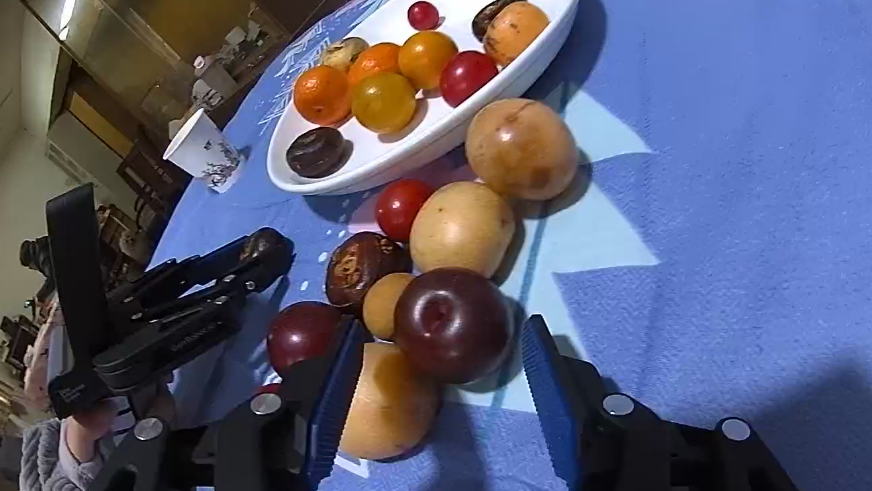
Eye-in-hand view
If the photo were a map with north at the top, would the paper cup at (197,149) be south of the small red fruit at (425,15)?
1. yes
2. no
1
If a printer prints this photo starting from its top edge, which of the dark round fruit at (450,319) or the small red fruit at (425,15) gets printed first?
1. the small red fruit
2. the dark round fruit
1
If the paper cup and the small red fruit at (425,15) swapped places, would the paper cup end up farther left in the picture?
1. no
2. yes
1
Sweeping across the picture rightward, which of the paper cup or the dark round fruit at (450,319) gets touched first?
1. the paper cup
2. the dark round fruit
1
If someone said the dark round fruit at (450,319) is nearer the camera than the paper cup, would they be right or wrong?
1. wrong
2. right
2
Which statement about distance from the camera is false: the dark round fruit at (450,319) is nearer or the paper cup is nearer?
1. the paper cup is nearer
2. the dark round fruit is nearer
1
